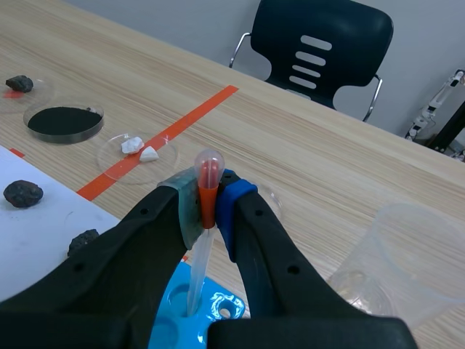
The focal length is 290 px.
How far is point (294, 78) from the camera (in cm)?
111.1
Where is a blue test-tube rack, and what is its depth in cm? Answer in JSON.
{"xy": [176, 330], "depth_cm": 14.9}
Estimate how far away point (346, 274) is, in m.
0.233
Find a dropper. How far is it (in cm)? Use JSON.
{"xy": [208, 166], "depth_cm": 10.5}
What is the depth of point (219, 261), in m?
0.262
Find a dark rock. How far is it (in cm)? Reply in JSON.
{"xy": [23, 194], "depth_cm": 25.7}
